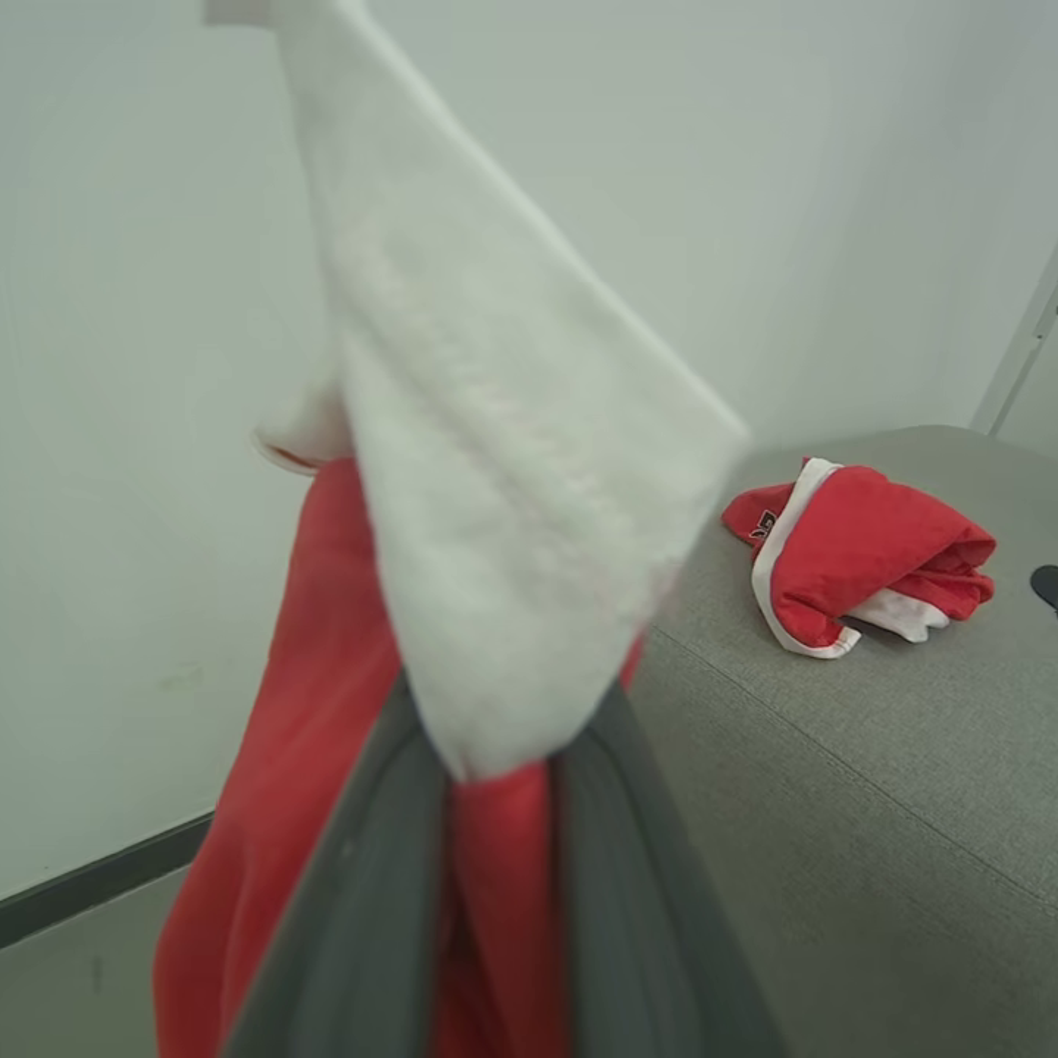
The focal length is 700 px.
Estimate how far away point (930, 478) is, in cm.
91.3
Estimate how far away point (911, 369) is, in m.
1.226
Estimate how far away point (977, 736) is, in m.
0.443
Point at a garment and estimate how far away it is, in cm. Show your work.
Position in the image: (869, 548)
Endpoints: (760, 605), (949, 507)
Apparent size = sqrt((949 - 760)**2 + (605 - 507)**2) = 213 px
Actual size ~ 15.1 cm
Distance = focal length * actual size / apparent size = 700 * 15.1 / 213 = 49.6 cm
